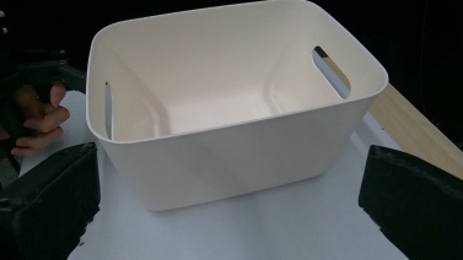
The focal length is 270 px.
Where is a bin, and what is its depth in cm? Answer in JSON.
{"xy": [231, 162], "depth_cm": 24.8}
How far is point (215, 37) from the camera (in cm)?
35.0
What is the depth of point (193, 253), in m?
0.29
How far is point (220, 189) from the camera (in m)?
0.29
